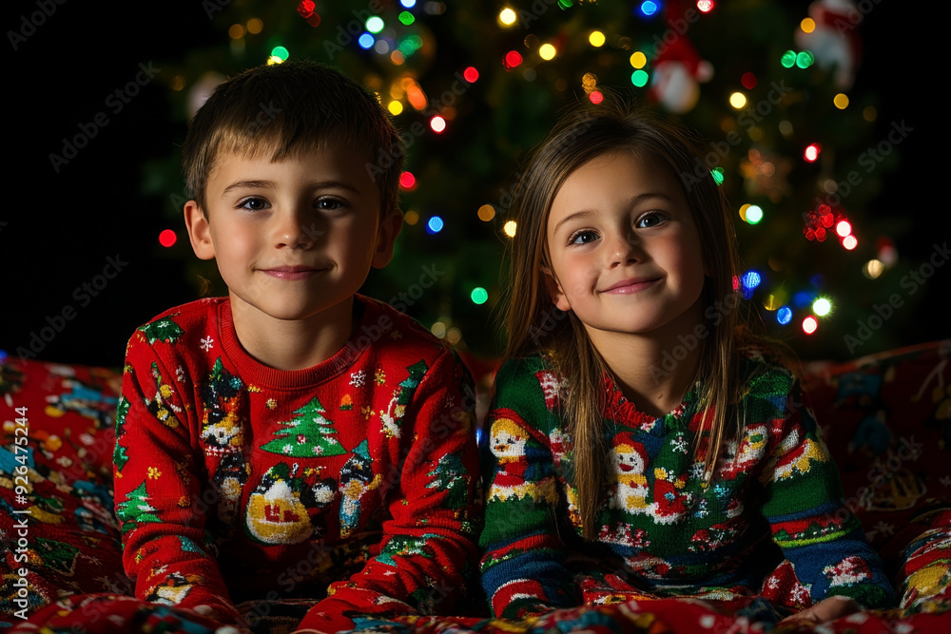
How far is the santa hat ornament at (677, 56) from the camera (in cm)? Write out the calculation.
Edge pixels: (684, 3), (661, 104)
Real span ≈ 24.3 cm
Apparent span = √((684 - 661)² + (104 - 3)²) = 104 px
Focal length ≈ 870 px
Distance from the camera = focal length × real span / apparent span = 870 × 24.3 / 104 = 203.3 cm
